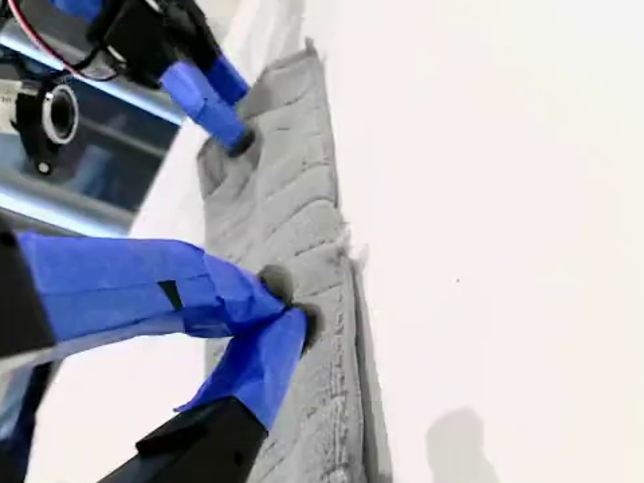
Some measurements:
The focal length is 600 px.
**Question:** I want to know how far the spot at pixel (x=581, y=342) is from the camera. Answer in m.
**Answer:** About 0.138 m.

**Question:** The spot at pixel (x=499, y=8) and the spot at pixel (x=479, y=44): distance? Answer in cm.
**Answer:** About 1.5 cm.

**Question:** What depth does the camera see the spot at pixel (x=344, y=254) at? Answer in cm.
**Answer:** About 25.3 cm.

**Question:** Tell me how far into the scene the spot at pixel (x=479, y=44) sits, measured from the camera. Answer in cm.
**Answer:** About 23.2 cm.

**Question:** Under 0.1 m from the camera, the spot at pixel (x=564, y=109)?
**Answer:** No.

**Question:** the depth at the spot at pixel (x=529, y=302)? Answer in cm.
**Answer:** About 15.7 cm.

